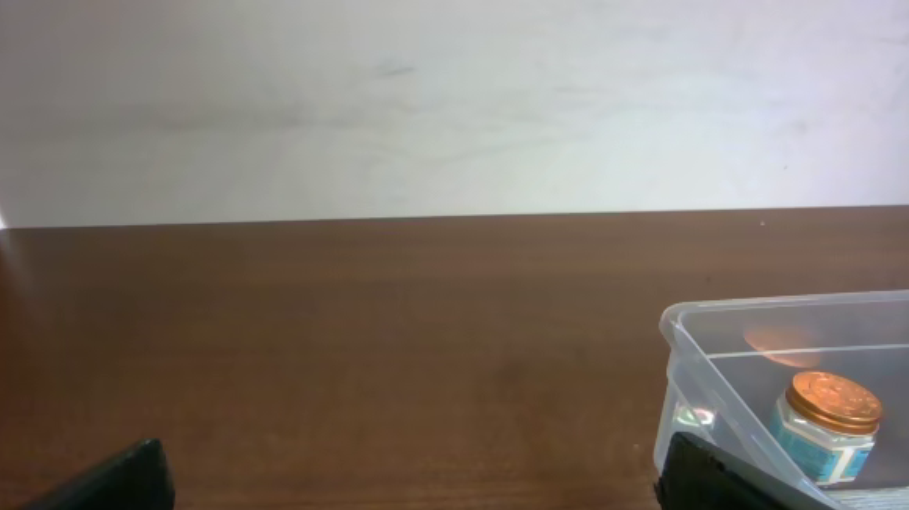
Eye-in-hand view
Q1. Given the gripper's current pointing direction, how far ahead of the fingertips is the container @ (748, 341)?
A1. 157 mm

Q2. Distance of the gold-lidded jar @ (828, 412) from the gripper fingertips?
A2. 265 mm

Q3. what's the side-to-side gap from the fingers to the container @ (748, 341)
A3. Right by 174 mm

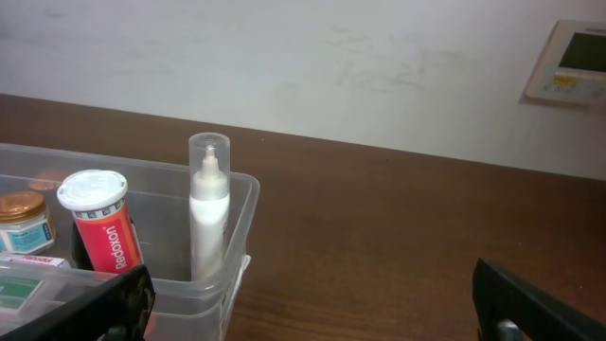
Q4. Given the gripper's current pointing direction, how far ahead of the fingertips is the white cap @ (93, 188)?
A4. 88 mm

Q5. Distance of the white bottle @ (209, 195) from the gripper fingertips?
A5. 157 mm

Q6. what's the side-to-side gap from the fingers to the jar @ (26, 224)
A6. Left by 253 mm

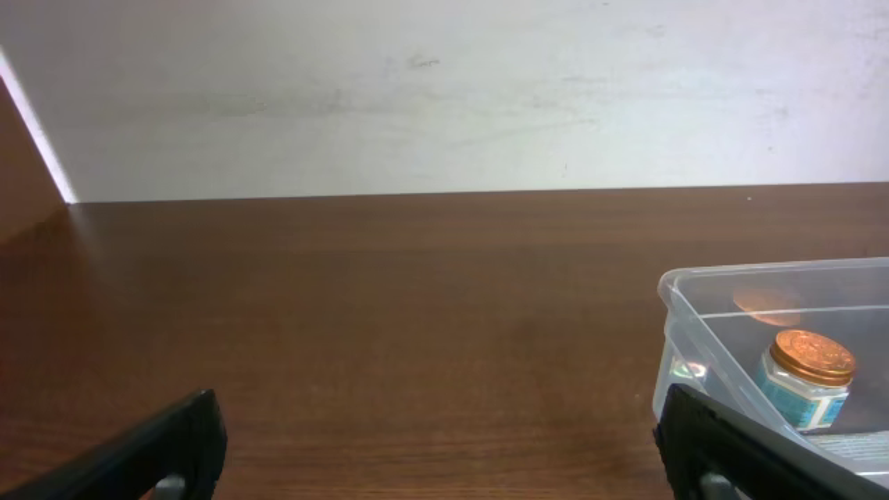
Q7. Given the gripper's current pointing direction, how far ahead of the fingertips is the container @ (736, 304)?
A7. 157 mm

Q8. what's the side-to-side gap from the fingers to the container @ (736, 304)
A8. Right by 175 mm

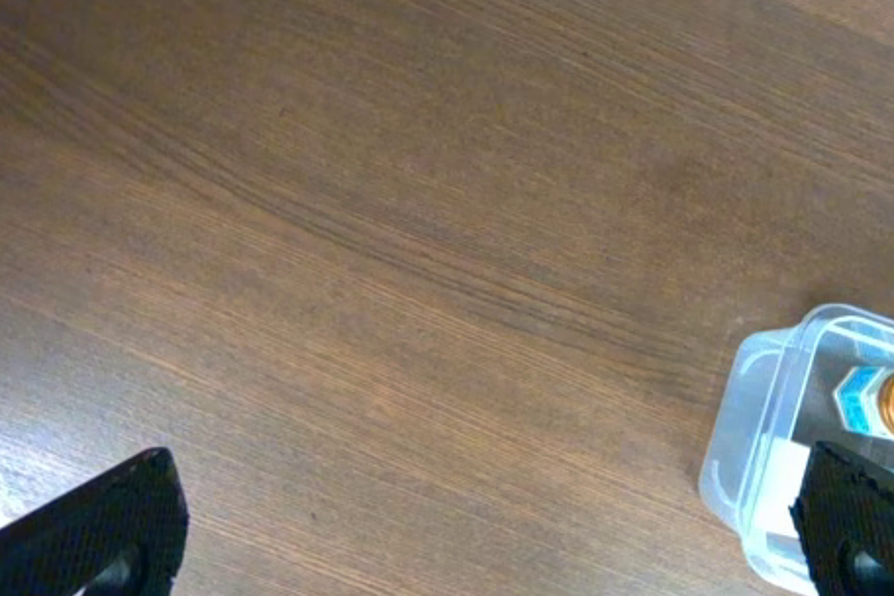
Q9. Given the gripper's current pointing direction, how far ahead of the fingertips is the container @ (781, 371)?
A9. 179 mm

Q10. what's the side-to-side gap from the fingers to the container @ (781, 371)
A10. Right by 136 mm

